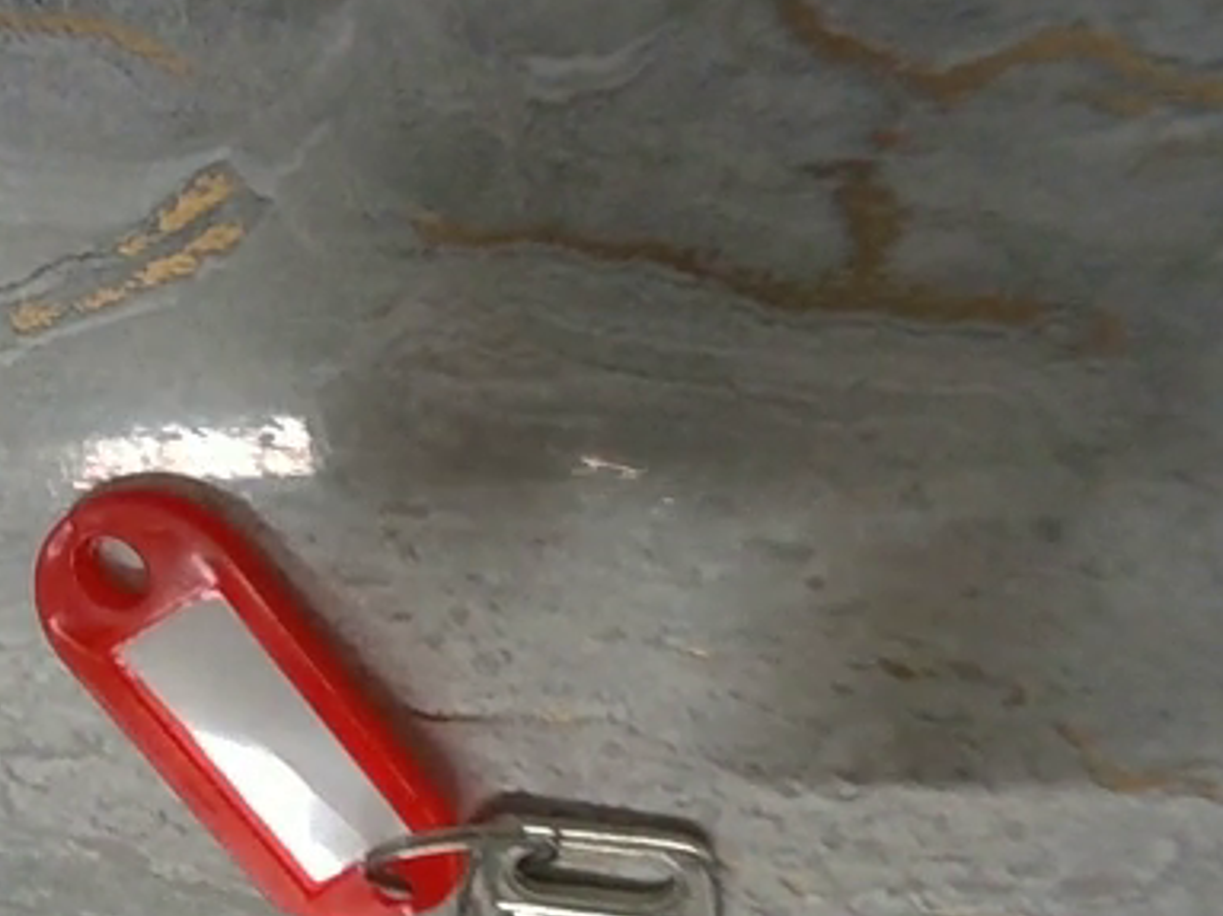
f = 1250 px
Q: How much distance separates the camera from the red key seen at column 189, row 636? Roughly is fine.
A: 11 centimeters.
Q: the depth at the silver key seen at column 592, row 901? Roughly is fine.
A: That's 12 centimeters.
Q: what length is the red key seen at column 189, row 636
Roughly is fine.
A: 5 centimeters, roughly.
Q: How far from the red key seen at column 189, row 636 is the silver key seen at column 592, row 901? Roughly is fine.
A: It comes to 4 centimeters.
